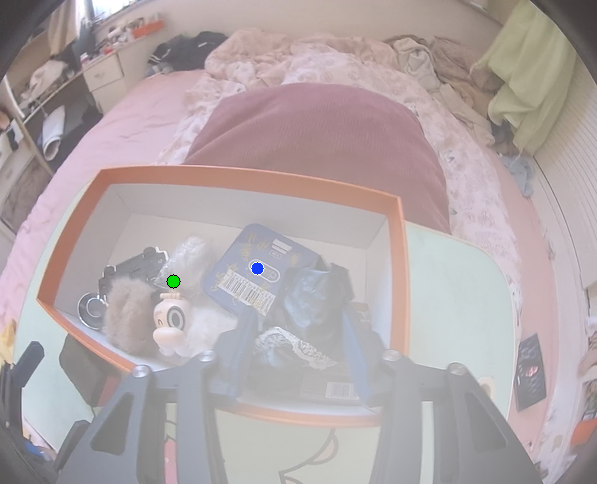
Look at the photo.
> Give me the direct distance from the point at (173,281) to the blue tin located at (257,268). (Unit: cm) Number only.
6
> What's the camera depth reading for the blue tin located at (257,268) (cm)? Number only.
16
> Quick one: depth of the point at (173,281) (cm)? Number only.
15
